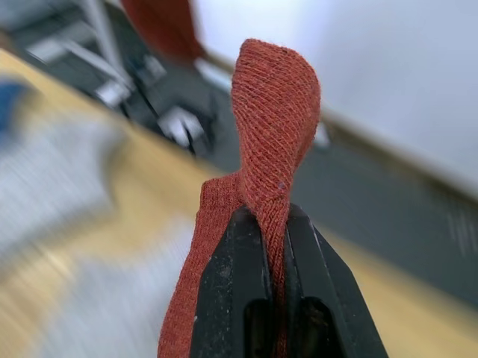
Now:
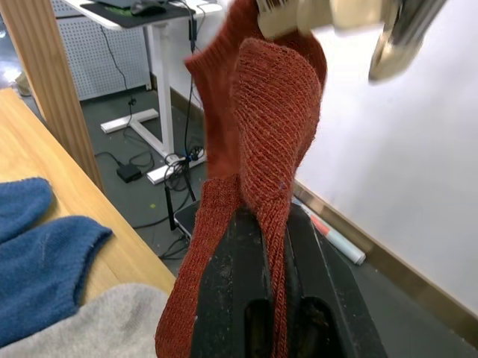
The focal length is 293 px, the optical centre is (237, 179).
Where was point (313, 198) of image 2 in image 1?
hidden
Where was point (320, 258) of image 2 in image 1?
on the gripper
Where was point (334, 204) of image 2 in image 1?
hidden
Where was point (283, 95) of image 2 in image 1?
moved
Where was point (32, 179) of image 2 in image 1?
out of view
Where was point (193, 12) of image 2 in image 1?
out of view
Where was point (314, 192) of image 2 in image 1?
hidden
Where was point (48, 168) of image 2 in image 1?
out of view
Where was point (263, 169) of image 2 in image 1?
moved
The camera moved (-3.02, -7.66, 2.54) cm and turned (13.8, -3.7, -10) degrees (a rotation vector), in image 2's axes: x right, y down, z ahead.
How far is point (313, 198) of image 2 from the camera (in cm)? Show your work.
Match in image 1: hidden, so can't triangulate
Depth: about 113.0 cm
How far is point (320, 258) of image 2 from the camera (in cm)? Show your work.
Match in image 1: it moves with the camera, so can't triangulate
Depth: about 6.5 cm
